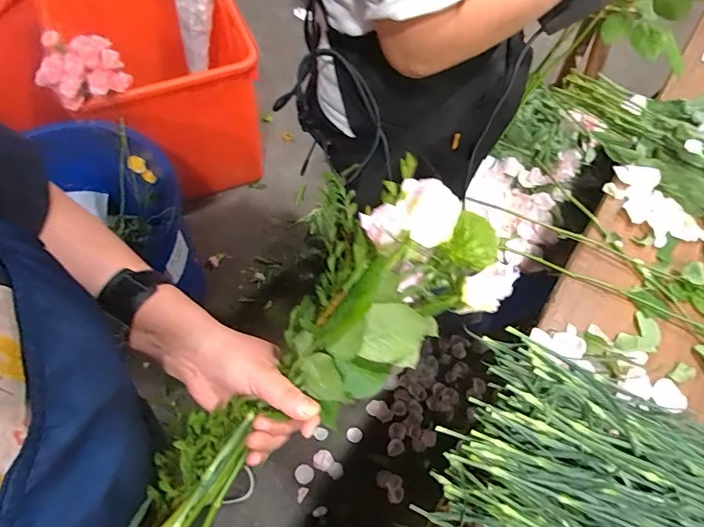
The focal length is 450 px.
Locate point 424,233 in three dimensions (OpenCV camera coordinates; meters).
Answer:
(0.062, -0.025, 0.385)

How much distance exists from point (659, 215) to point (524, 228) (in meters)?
0.278

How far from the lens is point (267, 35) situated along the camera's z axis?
2151mm

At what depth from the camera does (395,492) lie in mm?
1243

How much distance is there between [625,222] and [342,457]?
3.129 ft

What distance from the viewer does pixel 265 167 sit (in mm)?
1741

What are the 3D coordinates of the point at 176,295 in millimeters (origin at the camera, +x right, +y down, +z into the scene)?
(-156, 29, 401)

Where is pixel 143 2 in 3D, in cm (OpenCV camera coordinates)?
(-63.4, -79.4, 137.5)

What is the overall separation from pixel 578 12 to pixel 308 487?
4.049 feet

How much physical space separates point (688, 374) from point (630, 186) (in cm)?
32.0

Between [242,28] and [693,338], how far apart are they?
126.9cm

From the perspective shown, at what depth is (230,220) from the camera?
5.344 feet

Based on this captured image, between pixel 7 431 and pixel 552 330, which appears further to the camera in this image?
pixel 552 330

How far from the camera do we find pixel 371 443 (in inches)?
51.46

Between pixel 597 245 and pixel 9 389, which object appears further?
pixel 597 245

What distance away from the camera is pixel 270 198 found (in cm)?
168.2

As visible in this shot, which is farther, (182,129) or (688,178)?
(182,129)

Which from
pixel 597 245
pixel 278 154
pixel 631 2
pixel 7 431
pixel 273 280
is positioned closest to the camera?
pixel 7 431

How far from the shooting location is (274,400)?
0.363 meters

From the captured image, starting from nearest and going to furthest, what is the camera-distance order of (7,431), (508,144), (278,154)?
(7,431)
(508,144)
(278,154)

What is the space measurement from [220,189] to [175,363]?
1355 millimetres

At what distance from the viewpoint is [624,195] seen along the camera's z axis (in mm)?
766

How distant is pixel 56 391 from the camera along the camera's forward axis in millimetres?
245
